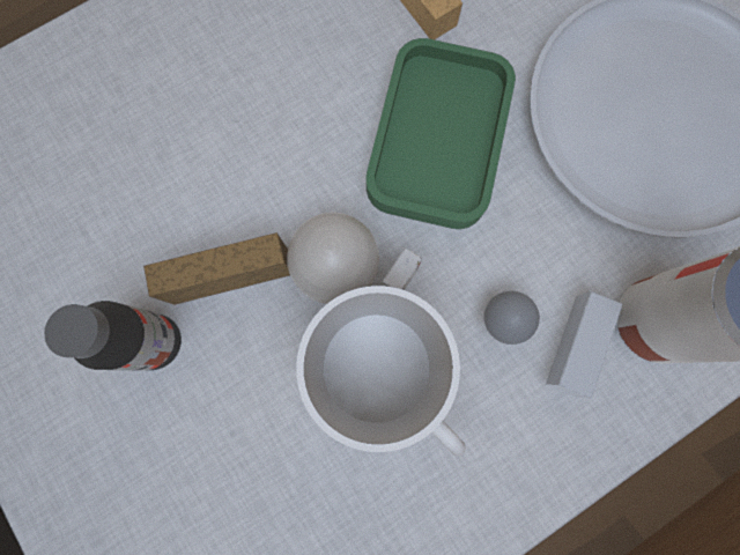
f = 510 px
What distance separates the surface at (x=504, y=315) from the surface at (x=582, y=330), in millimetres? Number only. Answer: 59
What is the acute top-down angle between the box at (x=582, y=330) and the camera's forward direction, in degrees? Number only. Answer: 23
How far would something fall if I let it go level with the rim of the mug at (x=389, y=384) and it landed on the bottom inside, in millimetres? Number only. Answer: 99
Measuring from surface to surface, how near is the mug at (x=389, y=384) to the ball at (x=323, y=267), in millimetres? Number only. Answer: 7
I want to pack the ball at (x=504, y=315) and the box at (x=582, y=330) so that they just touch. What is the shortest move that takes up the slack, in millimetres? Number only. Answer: 25
